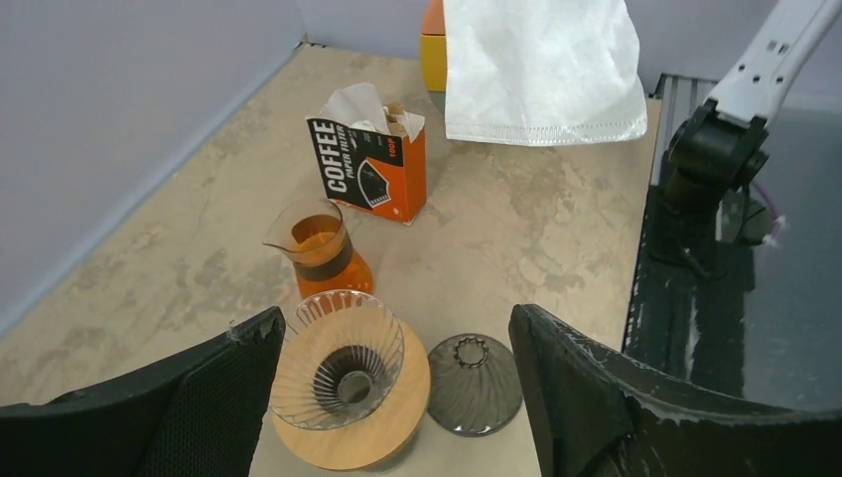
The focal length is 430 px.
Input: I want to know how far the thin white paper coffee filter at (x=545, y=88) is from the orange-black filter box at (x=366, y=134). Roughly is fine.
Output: Around 14 inches
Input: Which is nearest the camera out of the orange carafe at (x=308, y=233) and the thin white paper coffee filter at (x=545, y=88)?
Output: The thin white paper coffee filter
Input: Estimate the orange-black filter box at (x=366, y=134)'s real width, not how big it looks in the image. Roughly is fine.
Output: Around 6 inches
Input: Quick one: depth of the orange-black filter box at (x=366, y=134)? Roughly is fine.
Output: Around 20 inches
